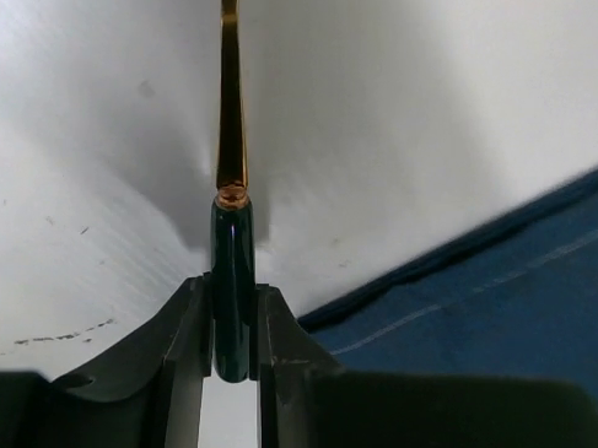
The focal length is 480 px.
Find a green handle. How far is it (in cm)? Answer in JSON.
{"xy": [231, 235], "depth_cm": 12.8}
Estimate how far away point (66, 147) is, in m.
0.130
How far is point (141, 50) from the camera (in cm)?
11.5
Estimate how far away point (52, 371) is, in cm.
19.6
